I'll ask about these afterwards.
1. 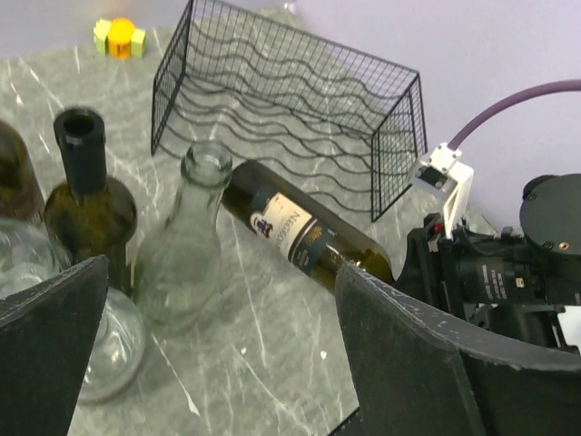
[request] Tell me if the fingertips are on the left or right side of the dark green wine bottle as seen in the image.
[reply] Right
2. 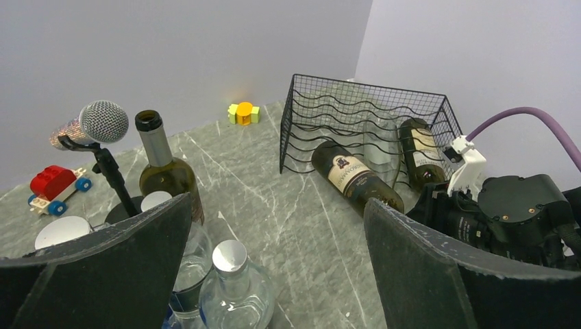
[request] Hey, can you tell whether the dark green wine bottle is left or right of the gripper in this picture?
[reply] Left
